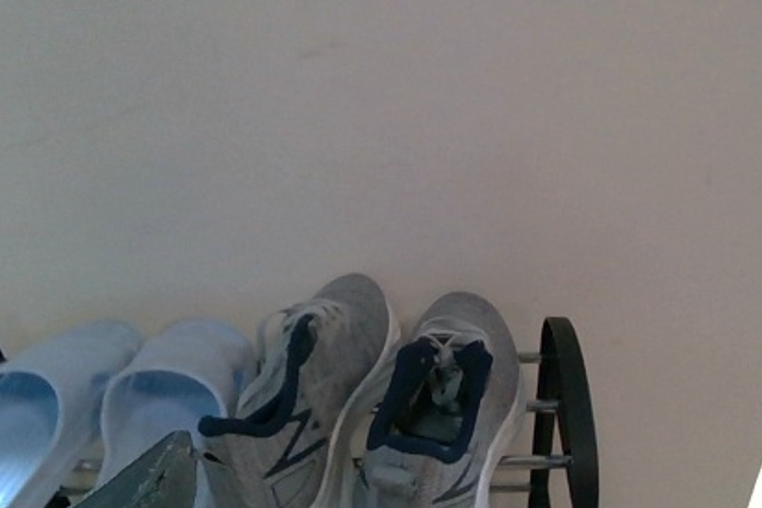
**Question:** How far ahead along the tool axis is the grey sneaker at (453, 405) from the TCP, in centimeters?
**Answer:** 27.3 centimeters

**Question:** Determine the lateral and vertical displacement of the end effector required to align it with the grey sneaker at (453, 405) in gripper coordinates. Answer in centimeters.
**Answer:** left: 0.3 centimeters, down: 21.0 centimeters

